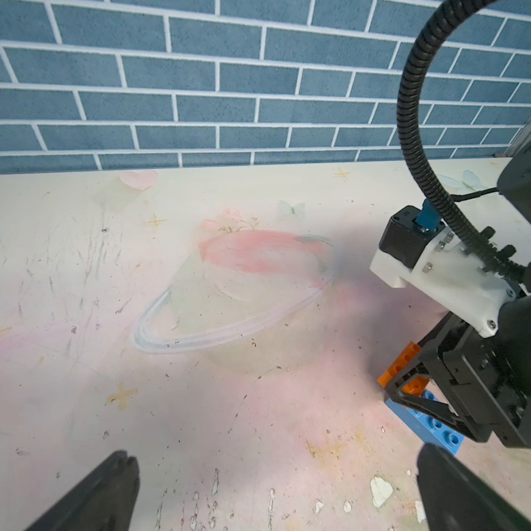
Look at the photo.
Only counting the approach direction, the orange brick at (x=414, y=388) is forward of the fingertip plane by 11 centimeters.
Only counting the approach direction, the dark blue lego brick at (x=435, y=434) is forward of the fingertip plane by 10 centimeters.
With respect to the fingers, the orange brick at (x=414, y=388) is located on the right.
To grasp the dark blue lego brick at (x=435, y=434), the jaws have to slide right.
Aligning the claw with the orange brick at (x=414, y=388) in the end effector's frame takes 11 centimeters right and 9 centimeters down.
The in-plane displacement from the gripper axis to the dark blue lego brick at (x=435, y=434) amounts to 13 centimeters right and 12 centimeters down.
